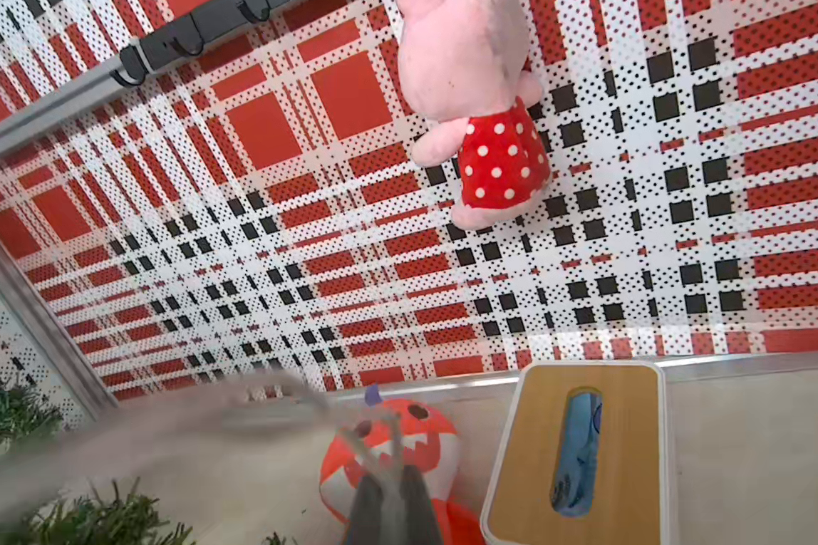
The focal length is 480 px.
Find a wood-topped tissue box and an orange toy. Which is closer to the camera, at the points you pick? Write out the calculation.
Wood-topped tissue box: pixel (578, 460), depth ≈ 37.3 cm
Orange toy: pixel (427, 444), depth ≈ 41.9 cm
Comparison: 37.3 < 41.9
Answer: wood-topped tissue box
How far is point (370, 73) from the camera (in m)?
0.48
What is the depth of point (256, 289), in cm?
66.5
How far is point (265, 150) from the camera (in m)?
0.55
